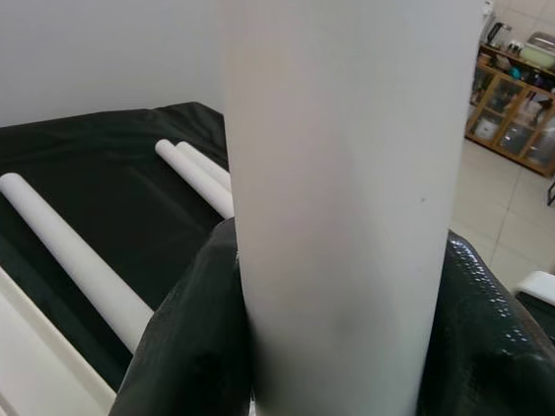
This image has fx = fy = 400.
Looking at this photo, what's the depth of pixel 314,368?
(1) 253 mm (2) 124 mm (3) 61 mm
3
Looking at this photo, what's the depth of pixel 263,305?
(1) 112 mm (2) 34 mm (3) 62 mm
3
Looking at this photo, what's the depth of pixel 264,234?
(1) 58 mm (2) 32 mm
1
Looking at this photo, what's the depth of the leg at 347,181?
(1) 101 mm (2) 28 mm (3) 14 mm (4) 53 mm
4
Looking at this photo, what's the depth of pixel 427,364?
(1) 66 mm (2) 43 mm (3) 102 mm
1
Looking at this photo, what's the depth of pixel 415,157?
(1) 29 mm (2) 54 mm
2
